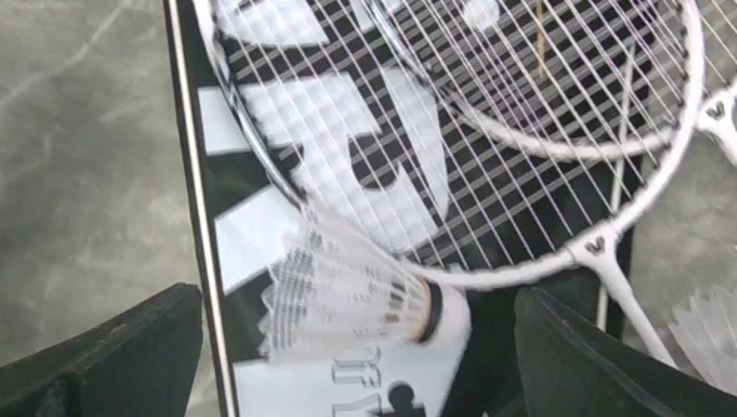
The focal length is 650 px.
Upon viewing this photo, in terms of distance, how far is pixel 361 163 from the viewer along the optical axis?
0.912 ft

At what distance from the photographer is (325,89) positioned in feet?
0.92

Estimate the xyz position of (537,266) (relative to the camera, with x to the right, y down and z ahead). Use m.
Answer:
(0.070, 0.024, 0.265)

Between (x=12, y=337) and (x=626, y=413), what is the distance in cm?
27.3

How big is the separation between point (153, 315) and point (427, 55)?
0.20 meters

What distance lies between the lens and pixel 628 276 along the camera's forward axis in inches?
11.25

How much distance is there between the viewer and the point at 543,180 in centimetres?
27.9

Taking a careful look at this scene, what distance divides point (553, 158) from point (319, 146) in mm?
101

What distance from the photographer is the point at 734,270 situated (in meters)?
0.29

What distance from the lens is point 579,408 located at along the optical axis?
0.323 feet

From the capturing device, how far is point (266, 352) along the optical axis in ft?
0.87

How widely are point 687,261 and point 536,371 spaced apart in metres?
0.20

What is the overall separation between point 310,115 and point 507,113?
0.282 feet

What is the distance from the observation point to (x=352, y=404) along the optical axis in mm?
265

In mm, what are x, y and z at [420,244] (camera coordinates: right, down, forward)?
(22, 15, 275)

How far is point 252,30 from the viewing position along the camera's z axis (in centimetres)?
28.0

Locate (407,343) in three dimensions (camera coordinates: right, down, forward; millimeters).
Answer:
(16, 57, 271)

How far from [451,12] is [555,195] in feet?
0.30
